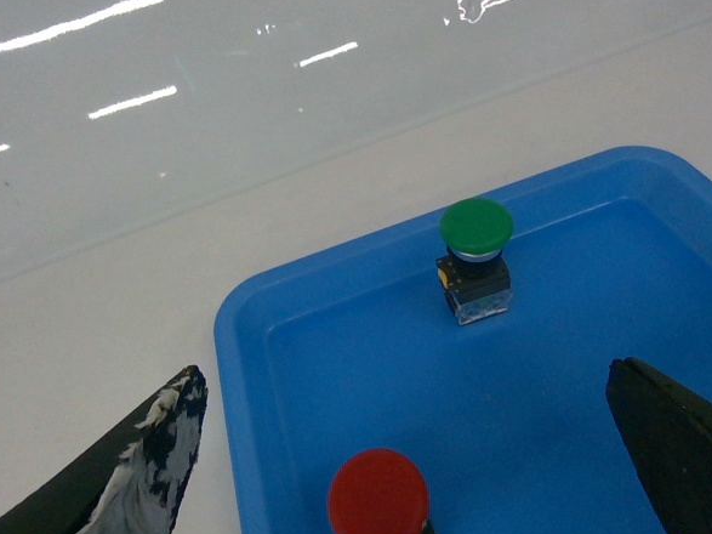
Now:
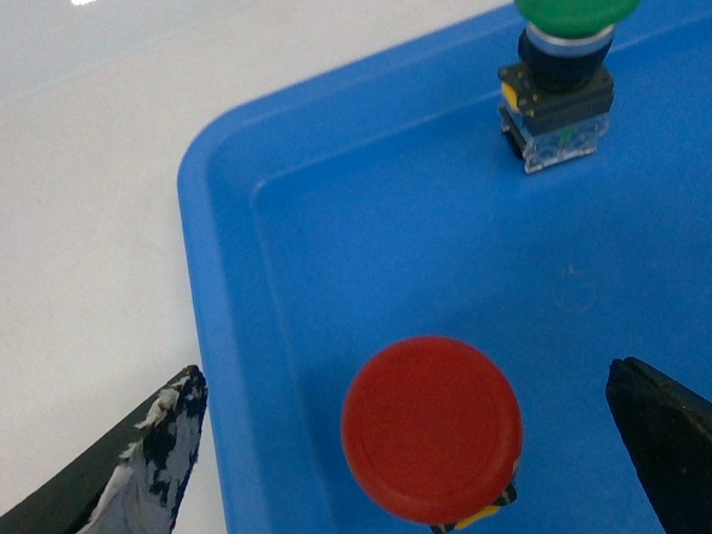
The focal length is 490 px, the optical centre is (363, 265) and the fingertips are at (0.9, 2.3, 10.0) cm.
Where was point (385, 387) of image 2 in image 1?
[352, 480]
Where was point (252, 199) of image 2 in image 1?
[265, 340]
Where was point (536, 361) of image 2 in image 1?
[463, 464]
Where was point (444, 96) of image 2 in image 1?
[404, 266]
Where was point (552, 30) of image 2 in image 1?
[463, 249]
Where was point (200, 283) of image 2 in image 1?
[230, 406]
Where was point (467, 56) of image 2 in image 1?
[419, 240]
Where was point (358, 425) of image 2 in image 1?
[337, 502]
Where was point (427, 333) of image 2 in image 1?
[385, 444]
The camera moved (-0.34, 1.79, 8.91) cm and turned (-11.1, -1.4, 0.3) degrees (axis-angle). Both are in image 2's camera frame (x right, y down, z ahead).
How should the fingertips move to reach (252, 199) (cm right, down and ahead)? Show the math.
Match in image 1: (265, 340)
Lens distortion: small
Without the rotation = (265, 340) rotated by (11.1, 1.4, -0.3) degrees = (279, 245)
Shift in y = 245 − 199 = 46 px
Pixels from centre = 245 − 265 = -20 px
Depth = (focal length × move down − pixels from centre × move ahead) / shift = (490 × 1.79 − (-20) × 8.91) / 46 = (877.1 − (-178.2)) / 46 = 1055.3 / 46 = 22.9 cm
Right of the camera = (x − centre x) × depth / focal length = (252 − 363) × 22.9 / 490 = -5.2 cm
Down from the camera = (y − centre y) × depth / focal length = (199 − 265) × 22.9 / 490 = -3.1 cm
Offset = (right, down, depth) − fingertips = (-5.2, -3.1, 22.9) − (0.9, 2.3, 10.0) = (-6.1, -5.4, 12.9) cm
Between the fingers? no
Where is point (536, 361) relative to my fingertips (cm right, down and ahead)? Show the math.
Match in image 1: (463, 464)
Lens distortion: small
Without the rotation = (463, 464) rotated by (11.1, 1.4, -0.3) degrees = (470, 360)
Shift in x = 470 − 536 = -66 px
Pixels from centre = 470 − 363 = 107 px
Depth = (focal length × move right − pixels from centre × move ahead) / shift = (490 × (-0.34) − 107 × 8.91) / (-66) = (-166.6 − 953.37) / (-66) = -1119.97 / (-66) = 17.0 cm
Right of the camera = (x − centre x) × depth / focal length = (536 − 363) × 17.0 / 490 = 6.0 cm
Down from the camera = (y − centre y) × depth / focal length = (361 − 265) × 17.0 / 490 = 3.3 cm
Offset = (right, down, depth) − fingertips = (6.0, 3.3, 17.0) − (0.9, 2.3, 10.0) = (5.1, 1.0, 7.0) cm
Between the fingers? no
